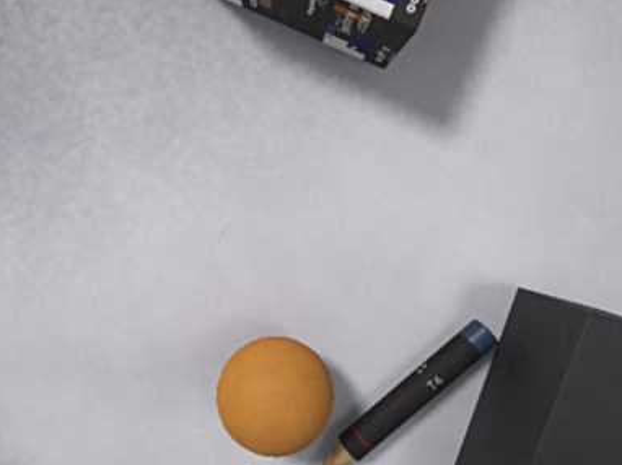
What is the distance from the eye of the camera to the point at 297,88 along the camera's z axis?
24.5 centimetres

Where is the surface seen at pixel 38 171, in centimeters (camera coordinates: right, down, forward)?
(-13.7, -3.0, 23.8)

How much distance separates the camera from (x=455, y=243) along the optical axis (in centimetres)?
25.7

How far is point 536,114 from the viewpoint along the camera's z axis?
10.06 inches

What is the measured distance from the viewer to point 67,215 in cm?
24.0

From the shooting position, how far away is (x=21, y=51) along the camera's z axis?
0.23 m

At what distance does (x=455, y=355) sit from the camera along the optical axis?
24.4 cm

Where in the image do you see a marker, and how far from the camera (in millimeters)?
(411, 395), 243 millimeters

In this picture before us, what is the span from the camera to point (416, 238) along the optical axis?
0.26m

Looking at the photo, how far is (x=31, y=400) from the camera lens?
0.24 metres

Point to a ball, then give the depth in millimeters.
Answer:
[275,397], 198 millimeters

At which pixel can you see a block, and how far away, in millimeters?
(559,444), 204 millimeters

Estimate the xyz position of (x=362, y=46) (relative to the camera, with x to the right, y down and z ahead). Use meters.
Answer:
(0.022, -0.083, 0.229)
